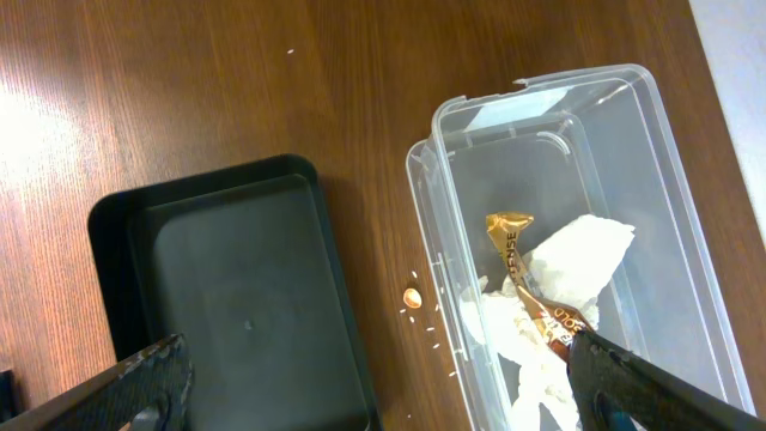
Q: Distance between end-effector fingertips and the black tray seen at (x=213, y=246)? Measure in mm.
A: 300 mm away.
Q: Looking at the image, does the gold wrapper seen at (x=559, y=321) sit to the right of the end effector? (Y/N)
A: Y.
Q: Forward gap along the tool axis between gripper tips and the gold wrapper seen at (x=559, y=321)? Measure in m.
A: Roughly 0.191 m.
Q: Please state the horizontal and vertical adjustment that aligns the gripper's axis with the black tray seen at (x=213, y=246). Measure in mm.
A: Aligning the claw with the black tray seen at (x=213, y=246) in the gripper's frame takes 155 mm to the left and 107 mm down.
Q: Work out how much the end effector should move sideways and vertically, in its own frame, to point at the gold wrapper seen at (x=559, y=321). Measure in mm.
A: It's 152 mm to the right and 157 mm down in the gripper's frame.
